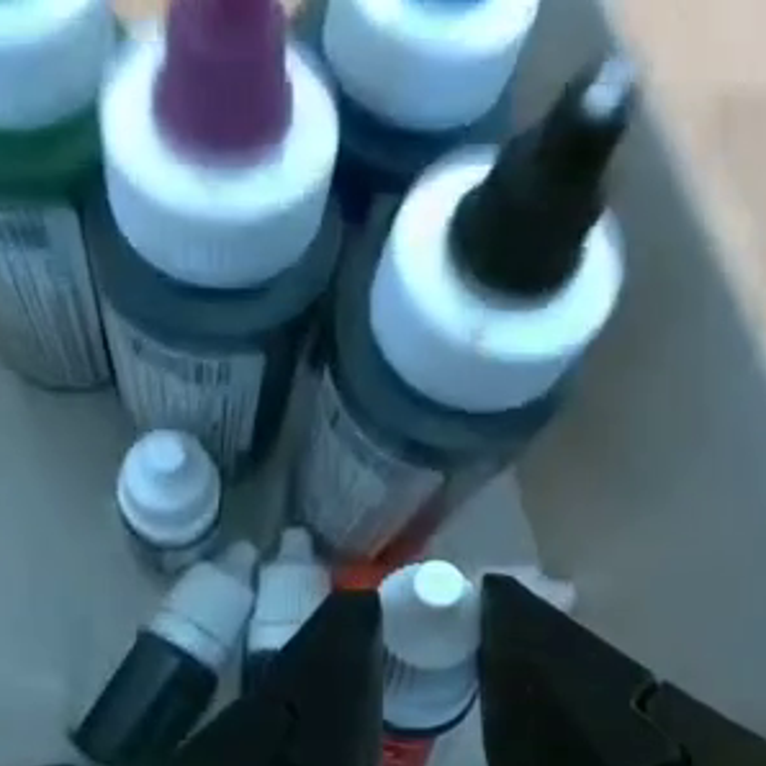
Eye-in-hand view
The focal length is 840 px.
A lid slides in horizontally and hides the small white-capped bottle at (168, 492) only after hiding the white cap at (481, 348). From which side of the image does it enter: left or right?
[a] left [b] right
b

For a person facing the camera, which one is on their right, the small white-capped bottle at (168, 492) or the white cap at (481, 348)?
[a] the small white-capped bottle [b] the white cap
a

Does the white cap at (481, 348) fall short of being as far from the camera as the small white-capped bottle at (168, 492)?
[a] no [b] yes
b

